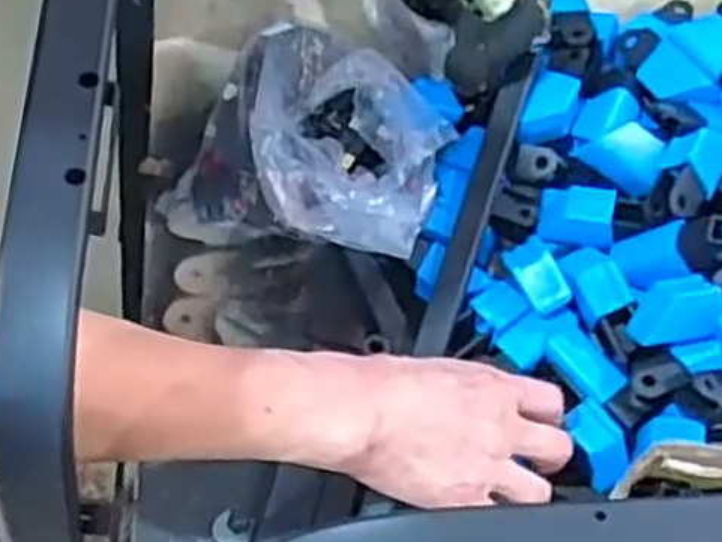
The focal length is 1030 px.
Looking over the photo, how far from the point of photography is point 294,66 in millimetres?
759

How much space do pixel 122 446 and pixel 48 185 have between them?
12.1 centimetres

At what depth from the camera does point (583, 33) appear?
0.804 metres

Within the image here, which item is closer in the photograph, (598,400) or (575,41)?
(598,400)

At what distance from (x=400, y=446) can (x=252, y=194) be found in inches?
10.26

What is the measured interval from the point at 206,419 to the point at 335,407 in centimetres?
8.5

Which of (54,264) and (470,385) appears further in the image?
(470,385)

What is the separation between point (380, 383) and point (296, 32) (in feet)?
1.126

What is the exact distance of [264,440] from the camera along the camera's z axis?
501 millimetres

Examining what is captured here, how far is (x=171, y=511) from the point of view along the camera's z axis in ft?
2.132

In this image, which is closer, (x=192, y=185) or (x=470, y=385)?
(x=470, y=385)

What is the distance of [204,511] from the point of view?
0.653 meters

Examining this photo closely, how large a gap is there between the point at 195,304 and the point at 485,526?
44.7 cm

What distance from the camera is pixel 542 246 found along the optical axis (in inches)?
28.01

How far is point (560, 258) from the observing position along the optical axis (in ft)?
2.355

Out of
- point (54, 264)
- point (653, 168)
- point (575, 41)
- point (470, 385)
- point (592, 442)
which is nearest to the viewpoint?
point (54, 264)

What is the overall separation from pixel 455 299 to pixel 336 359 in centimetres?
16.3

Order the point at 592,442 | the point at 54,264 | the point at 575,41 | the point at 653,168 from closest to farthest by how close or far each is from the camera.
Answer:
the point at 54,264, the point at 592,442, the point at 653,168, the point at 575,41

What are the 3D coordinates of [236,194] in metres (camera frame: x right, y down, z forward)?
(-0.089, -0.054, 0.742)

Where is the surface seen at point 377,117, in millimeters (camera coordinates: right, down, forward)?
(11, -109, 761)

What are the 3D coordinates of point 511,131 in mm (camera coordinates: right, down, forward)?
(105, -97, 742)

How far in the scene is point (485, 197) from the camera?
723 mm

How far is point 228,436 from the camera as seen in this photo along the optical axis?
1.576 ft
